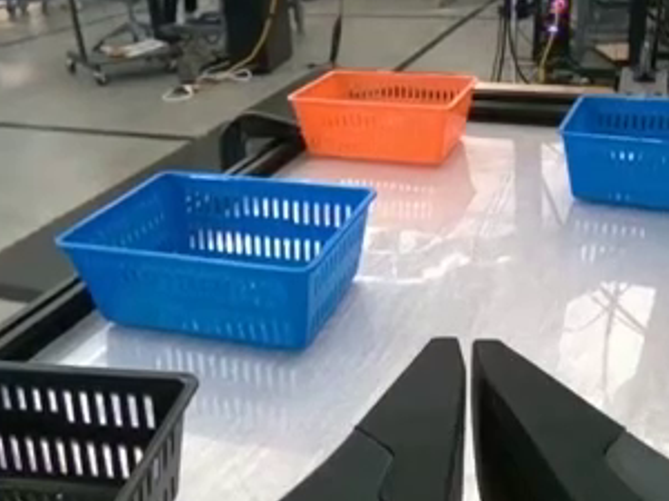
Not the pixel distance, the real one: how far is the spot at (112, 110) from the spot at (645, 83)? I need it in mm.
approx 2858 millimeters
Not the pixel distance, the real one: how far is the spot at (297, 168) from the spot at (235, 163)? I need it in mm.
approx 65 millimeters
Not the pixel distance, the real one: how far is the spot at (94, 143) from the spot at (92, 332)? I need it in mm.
approx 2637 millimeters
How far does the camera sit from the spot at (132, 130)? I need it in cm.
Its depth is about 307.4 centimeters.
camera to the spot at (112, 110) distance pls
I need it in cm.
It's 333.7 centimeters away.
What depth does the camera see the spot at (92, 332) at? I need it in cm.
Somewhere near 51.9 centimeters.
